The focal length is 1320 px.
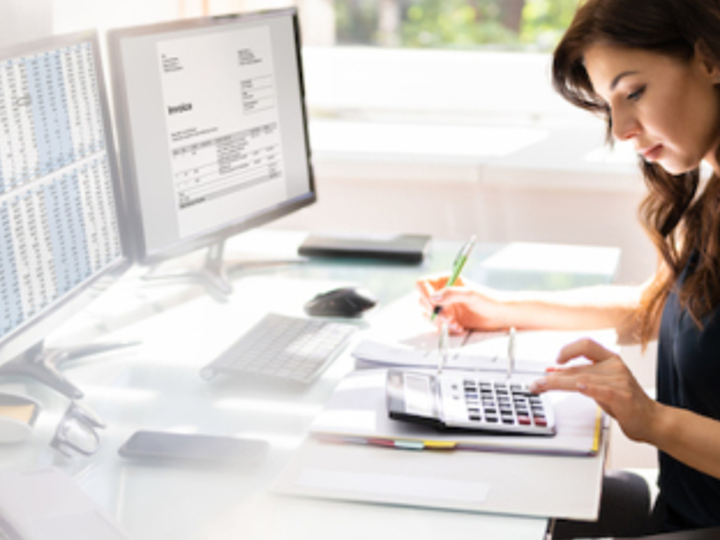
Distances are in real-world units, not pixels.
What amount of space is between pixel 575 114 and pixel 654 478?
3.49 ft

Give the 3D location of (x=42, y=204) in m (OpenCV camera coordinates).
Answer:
(-0.33, -0.07, 1.35)

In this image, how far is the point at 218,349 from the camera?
161 centimetres

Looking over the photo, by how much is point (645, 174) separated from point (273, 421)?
0.54 meters

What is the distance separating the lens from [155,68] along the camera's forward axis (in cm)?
167

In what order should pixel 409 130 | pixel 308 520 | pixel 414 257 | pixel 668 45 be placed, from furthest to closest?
pixel 409 130
pixel 414 257
pixel 668 45
pixel 308 520

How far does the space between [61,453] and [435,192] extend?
1253mm

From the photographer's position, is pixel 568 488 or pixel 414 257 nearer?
pixel 568 488

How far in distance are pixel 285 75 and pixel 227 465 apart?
2.83 ft

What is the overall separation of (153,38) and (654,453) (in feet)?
4.10

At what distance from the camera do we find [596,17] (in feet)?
4.42

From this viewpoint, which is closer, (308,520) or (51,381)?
(308,520)

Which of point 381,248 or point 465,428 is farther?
point 381,248

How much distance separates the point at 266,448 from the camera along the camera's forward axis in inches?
50.0

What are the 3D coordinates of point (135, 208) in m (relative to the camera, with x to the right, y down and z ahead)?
(-0.28, -0.08, 1.65)

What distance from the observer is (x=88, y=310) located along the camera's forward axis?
5.83ft

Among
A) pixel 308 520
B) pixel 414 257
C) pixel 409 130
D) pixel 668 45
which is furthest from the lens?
pixel 409 130

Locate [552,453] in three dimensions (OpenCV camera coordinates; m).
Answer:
(0.18, 0.17, 1.28)

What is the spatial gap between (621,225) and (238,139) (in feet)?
2.60

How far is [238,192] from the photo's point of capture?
6.16 feet

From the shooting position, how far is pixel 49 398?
140 cm

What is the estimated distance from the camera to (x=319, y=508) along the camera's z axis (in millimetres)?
1137

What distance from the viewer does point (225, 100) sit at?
181 cm
